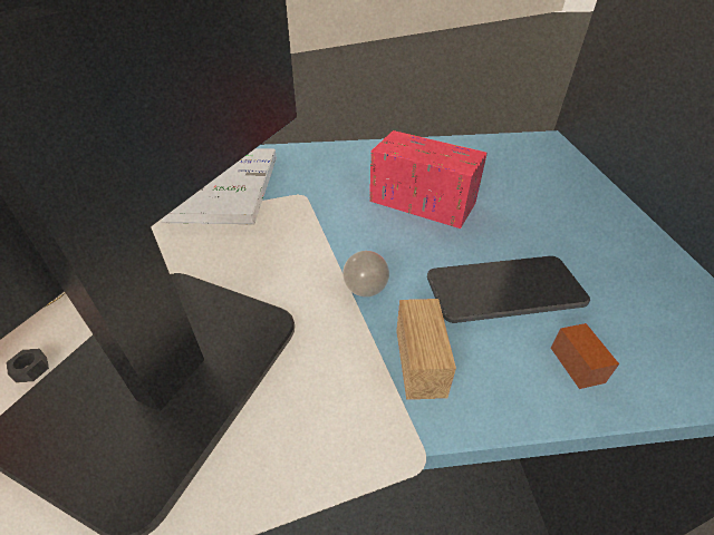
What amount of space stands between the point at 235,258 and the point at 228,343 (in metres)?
0.133

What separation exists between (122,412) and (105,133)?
0.735ft

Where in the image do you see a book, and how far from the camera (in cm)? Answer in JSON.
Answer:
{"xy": [230, 194], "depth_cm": 56.4}

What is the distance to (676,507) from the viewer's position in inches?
21.60

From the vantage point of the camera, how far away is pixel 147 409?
34.1 cm

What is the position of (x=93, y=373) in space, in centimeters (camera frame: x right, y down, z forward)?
(-22.7, 9.2, 36.5)

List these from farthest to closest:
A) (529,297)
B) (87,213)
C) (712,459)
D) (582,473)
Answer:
1. (582,473)
2. (712,459)
3. (529,297)
4. (87,213)

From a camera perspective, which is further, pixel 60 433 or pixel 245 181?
pixel 245 181

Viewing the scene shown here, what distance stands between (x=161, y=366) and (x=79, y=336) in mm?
143

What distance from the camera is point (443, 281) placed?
45.6 cm

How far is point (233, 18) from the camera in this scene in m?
0.330

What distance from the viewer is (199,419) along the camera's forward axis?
33.5cm

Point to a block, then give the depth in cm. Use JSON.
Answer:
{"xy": [584, 356], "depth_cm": 35.9}

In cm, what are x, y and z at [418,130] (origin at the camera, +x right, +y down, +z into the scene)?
(33.9, -74.8, 232.4)

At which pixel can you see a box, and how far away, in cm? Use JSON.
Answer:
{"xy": [426, 177], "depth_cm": 51.6}

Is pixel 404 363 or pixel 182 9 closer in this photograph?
pixel 182 9

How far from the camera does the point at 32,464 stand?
1.013 ft

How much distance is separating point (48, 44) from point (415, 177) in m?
0.394

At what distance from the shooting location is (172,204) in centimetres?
32.5

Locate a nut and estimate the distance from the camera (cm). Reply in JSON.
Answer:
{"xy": [23, 361], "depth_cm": 37.9}

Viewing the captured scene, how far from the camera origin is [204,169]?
348mm
